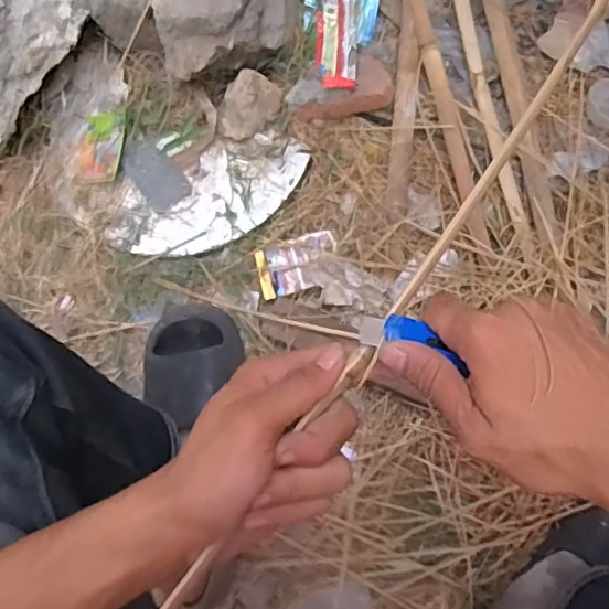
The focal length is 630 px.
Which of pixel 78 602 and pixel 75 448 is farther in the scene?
pixel 75 448

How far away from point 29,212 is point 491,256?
2.025 ft

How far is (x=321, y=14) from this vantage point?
32.61 inches

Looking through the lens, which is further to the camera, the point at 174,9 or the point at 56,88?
the point at 56,88

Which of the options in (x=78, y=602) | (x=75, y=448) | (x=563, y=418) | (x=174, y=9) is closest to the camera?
(x=563, y=418)

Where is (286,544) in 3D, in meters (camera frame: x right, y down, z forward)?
(-0.017, 0.273, 0.784)

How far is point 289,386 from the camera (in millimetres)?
333

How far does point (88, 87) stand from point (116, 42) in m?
0.09

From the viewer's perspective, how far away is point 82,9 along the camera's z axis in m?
0.79

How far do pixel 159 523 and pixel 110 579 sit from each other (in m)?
0.04

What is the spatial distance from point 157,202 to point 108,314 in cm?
16.1

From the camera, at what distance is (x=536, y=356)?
11.76 inches

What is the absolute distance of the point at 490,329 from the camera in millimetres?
304

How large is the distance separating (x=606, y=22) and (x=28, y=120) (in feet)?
2.64

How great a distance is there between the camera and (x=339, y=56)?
808 millimetres

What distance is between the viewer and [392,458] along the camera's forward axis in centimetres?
76.5

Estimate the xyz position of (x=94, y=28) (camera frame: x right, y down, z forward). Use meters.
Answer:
(-0.289, -0.386, 0.848)

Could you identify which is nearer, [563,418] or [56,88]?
[563,418]

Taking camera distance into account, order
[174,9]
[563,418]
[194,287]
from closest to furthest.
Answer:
[563,418] < [174,9] < [194,287]

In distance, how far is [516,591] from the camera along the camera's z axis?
67.9 centimetres

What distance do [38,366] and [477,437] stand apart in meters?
0.28

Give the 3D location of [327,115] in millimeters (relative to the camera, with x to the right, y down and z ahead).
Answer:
(32, -262, 830)

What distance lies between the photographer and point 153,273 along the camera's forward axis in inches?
33.21
